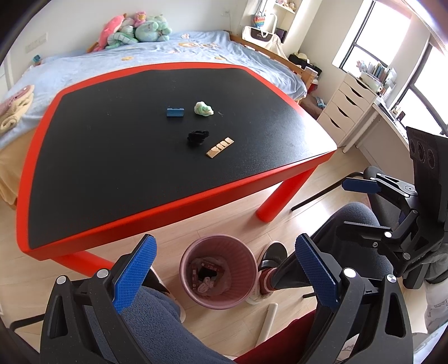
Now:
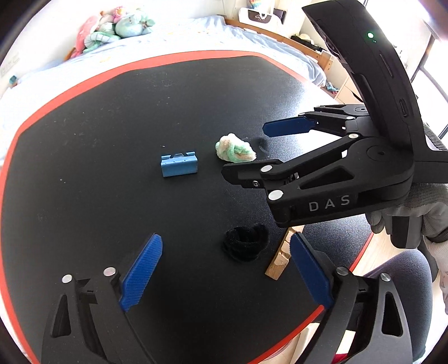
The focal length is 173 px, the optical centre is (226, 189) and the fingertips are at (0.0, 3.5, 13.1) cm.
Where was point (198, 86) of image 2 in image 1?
[194, 83]
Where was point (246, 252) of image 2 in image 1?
[196, 140]
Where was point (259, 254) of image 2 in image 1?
[203, 144]
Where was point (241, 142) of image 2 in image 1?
[206, 105]
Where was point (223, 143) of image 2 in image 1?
[197, 105]
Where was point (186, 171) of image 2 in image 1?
[177, 115]
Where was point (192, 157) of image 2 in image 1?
[182, 108]
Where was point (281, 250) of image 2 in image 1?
[216, 146]
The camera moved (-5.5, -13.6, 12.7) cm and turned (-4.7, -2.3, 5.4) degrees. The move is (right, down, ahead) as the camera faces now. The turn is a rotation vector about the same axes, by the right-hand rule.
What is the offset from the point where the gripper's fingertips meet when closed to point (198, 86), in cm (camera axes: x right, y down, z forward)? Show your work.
In image 1: (194, 83)
Lens distortion: too large to triangulate
Depth ~ 23.2 cm
Right of the camera ~ -4.3 cm
Down from the camera ~ -16.2 cm
From the fingertips = (right, down, depth) - fingertips = (-4.3, -16.2, 23.2) - (0.0, 3.5, 13.1) = (-4.3, -19.7, 10.1) cm
Between the fingers? no
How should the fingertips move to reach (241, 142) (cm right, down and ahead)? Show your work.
In image 1: (206, 105)
Lens distortion: too large to triangulate
Depth ~ 15.8 cm
Right of the camera ~ 1.4 cm
Down from the camera ~ -4.5 cm
From the fingertips = (right, down, depth) - fingertips = (1.4, -4.5, 15.8) - (0.0, 3.5, 13.1) = (1.4, -8.0, 2.7) cm
Between the fingers? no
